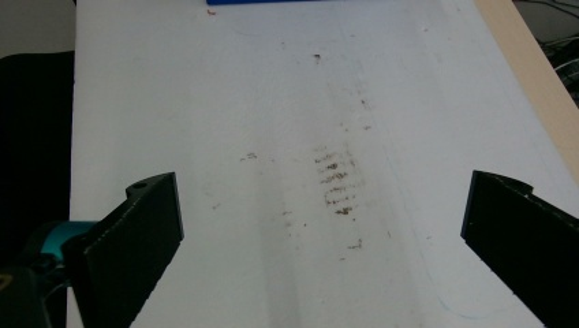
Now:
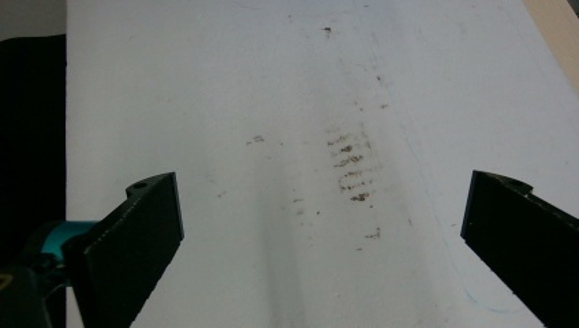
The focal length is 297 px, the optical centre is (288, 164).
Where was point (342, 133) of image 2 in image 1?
[328, 151]
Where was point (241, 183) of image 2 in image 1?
[234, 196]
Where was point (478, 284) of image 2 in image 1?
[450, 293]
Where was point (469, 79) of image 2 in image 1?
[444, 105]
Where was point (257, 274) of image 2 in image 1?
[247, 281]
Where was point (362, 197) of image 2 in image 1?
[346, 211]
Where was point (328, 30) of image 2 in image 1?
[317, 57]
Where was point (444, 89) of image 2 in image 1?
[422, 113]
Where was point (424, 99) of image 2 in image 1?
[403, 121]
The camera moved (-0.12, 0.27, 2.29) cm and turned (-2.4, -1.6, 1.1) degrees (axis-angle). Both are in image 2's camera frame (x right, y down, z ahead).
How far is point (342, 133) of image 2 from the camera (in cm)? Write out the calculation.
Match in image 1: (328, 151)
Lens distortion: small
Corrected for the turn = (328, 151) rotated by (2.4, 1.6, -1.1) degrees = (336, 138)
Shift in x = 336 - 342 = -6 px, too small to triangulate
Depth ≈ 27.3 cm
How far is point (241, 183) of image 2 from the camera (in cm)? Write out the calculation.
Match in image 1: (234, 196)
Lens distortion: small
Corrected for the turn = (234, 196) rotated by (2.4, 1.6, -1.1) degrees = (243, 184)
Shift in x = 243 - 241 = 2 px, too small to triangulate
Depth ≈ 25.2 cm
